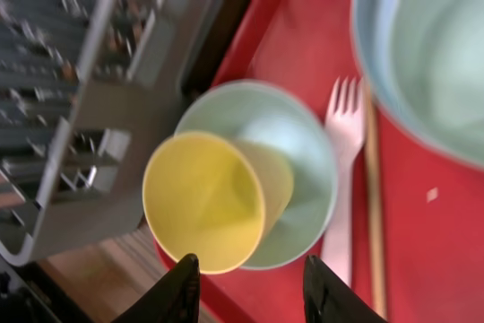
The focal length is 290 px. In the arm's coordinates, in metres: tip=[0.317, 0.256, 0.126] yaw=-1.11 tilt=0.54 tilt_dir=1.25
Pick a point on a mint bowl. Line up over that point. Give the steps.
Mint bowl: pixel (303, 180)
Spot straight below the gripper: (320, 200)
Gap right in the image ~ -0.013 m
Gap up in the image ~ 0.013 m
Image right, in the arm's axes = (cos(yaw), sin(yaw)) = (cos(-1.11), sin(-1.11)) = (0.445, -0.896)
Image up, in the arm's axes = (-sin(yaw), cos(yaw)) = (0.896, 0.445)
Move = gap right * image right + gap up * image up = -0.013 * (0.445, -0.896) + 0.013 * (0.896, 0.445) = (0.006, 0.017) m
Goal = tip + move = (0.317, 0.256) + (0.006, 0.017) = (0.323, 0.273) m
Length of the move = sqrt(0.006**2 + 0.017**2) = 0.018 m
Lined up already (within 0.02 m)? 0.018 < 0.02, so yes
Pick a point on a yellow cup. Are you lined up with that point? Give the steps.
Yellow cup: pixel (204, 199)
Spot straight below the gripper: (320, 200)
Gap right in the image ~ -0.069 m
Gap up in the image ~ 0.003 m
Image right, in the arm's axes = (cos(yaw), sin(yaw)) = (cos(-1.11), sin(-1.11)) = (0.445, -0.896)
Image up, in the arm's axes = (-sin(yaw), cos(yaw)) = (0.896, 0.445)
Move = gap right * image right + gap up * image up = -0.069 * (0.445, -0.896) + 0.003 * (0.896, 0.445) = (-0.028, 0.063) m
Goal = tip + move = (0.317, 0.256) + (-0.028, 0.063) = (0.289, 0.319) m
Length of the move = sqrt((-0.028)**2 + 0.063**2) = 0.069 m
Lined up (within 0.02 m)? 0.069 >= 0.02, so no
